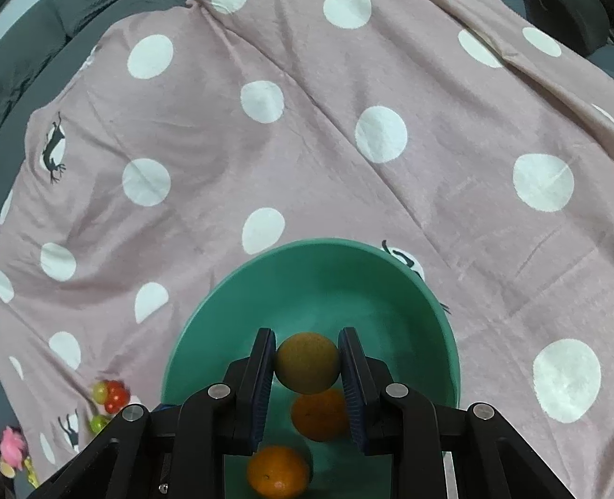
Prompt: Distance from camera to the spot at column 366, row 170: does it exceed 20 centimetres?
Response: yes

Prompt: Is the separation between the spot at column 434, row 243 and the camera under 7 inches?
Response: no

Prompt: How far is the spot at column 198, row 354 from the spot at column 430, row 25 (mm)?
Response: roughly 440 millimetres

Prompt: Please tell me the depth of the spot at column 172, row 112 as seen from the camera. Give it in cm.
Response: roughly 32.2 centimetres

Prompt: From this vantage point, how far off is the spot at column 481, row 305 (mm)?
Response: roughly 213 millimetres

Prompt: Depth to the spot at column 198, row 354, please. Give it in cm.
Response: roughly 22.1 centimetres

